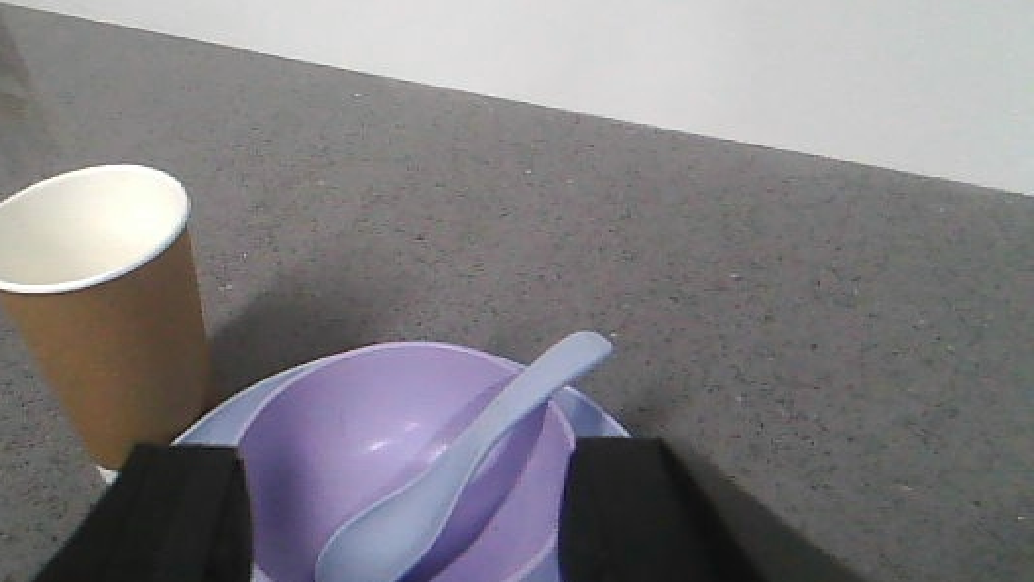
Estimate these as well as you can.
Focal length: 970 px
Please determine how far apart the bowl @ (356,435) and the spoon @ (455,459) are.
5.6 centimetres
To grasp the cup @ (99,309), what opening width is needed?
7.6 centimetres
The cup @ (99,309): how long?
12.7 centimetres
